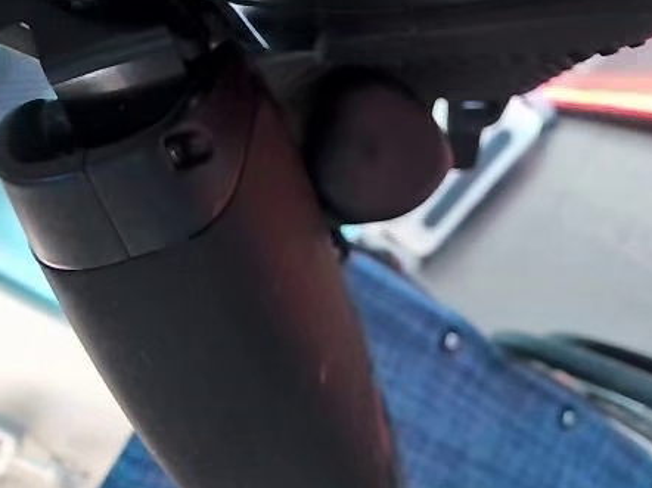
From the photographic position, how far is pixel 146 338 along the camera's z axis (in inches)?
2.68

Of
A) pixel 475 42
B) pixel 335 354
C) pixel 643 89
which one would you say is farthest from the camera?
pixel 643 89

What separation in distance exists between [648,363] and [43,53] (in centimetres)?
37.3

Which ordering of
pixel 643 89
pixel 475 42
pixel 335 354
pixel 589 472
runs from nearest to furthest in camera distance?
1. pixel 475 42
2. pixel 335 354
3. pixel 589 472
4. pixel 643 89

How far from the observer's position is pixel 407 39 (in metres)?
0.056

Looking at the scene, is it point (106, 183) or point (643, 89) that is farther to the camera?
point (643, 89)

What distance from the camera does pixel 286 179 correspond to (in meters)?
0.068

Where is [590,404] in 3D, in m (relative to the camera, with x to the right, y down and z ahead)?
(0.182, 0.110, 0.304)

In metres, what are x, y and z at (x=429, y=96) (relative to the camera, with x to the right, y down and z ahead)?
(0.017, -0.025, 0.074)

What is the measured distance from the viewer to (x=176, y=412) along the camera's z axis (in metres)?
0.073

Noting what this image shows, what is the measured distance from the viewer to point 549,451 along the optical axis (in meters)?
0.287

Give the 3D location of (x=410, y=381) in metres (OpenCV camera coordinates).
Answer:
(0.050, 0.080, 0.264)

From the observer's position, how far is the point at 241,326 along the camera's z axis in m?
0.068

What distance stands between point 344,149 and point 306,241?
16 millimetres

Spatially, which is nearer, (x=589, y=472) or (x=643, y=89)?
(x=589, y=472)

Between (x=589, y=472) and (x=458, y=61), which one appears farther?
(x=589, y=472)

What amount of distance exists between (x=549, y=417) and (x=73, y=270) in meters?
0.306

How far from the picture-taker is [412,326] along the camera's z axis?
0.264 meters

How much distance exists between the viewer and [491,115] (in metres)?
0.095

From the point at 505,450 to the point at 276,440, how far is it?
0.254m

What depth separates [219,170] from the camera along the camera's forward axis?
6.1cm

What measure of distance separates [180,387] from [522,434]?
10.82 inches
